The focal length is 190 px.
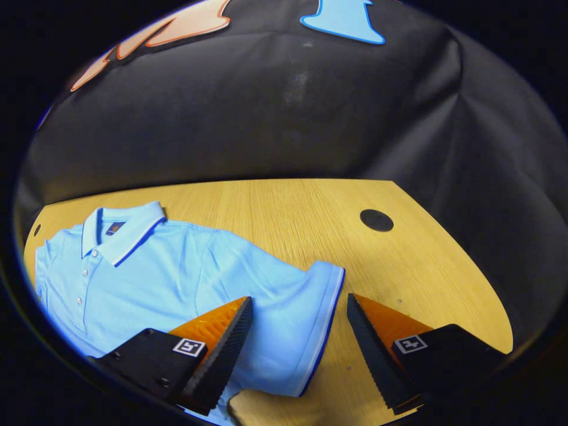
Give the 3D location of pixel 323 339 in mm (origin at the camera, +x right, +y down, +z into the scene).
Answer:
(27, 107, 109)

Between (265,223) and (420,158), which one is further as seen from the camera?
(420,158)

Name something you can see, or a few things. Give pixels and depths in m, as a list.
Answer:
- wooden table (300, 219): 0.238 m
- light blue polo shirt (170, 278): 0.152 m
- black cloth wall (288, 112): 0.261 m
- round black grommet (377, 220): 0.245 m

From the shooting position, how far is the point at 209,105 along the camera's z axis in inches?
8.80

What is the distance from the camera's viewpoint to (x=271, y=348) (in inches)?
4.11

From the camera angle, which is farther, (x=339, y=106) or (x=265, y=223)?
(x=339, y=106)

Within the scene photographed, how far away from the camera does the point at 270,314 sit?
5.13 inches

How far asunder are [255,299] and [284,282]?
31 millimetres

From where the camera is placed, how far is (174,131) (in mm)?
235

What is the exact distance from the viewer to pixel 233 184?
0.303 metres

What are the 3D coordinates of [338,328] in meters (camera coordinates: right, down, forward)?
(0.042, 0.107, 0.123)

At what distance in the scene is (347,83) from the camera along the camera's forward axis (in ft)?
0.765

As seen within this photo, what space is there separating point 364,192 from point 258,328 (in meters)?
0.289

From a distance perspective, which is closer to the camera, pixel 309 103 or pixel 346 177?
pixel 309 103

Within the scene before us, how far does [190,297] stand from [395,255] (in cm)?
22.6

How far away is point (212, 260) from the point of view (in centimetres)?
17.5

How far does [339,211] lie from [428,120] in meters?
0.382

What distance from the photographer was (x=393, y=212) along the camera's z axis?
0.872 ft
